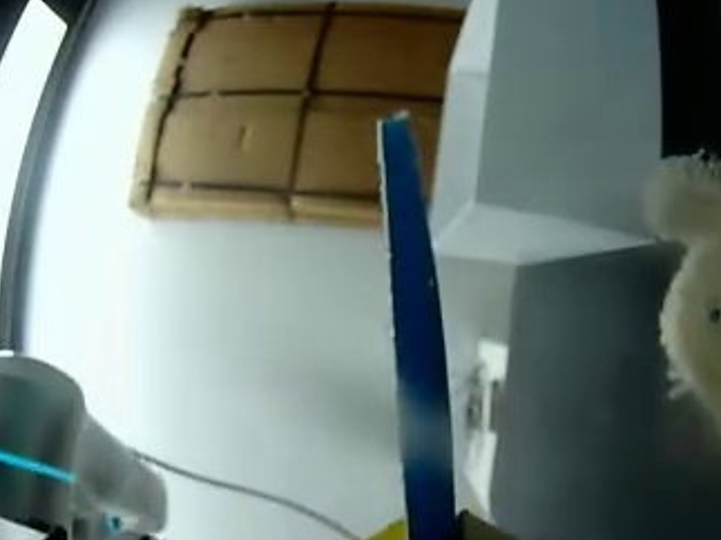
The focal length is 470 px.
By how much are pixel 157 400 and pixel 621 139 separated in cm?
162.3

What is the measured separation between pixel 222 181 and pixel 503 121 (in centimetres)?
132.9

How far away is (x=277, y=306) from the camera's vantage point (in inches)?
60.78

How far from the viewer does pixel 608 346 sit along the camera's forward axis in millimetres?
353

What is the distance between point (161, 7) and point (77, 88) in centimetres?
48.3

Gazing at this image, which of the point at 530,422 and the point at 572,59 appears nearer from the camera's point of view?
the point at 572,59

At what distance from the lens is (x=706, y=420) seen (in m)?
0.205

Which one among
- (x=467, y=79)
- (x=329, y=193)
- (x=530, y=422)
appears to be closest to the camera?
(x=530, y=422)

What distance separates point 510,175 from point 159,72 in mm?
1662

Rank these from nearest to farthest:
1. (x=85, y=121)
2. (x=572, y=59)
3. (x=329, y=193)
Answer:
(x=572, y=59)
(x=329, y=193)
(x=85, y=121)

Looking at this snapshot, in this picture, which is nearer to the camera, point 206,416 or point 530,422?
point 530,422

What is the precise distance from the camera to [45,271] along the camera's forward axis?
159.5 cm

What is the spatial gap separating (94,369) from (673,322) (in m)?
1.825

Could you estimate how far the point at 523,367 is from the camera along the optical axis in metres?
0.592

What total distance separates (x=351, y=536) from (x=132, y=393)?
93.1 cm

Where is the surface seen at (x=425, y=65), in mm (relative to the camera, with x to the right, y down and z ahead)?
(187, -683, 1463)

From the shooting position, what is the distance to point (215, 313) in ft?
5.088

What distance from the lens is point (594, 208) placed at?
30.2 cm

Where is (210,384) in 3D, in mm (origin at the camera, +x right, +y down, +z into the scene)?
(-518, 370, 1529)

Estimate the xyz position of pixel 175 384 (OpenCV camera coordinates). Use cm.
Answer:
(-65.7, 37.1, 153.3)

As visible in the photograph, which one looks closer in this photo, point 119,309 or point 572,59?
point 572,59

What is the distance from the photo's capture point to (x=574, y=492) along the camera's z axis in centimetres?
36.2

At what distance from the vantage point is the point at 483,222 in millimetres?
366
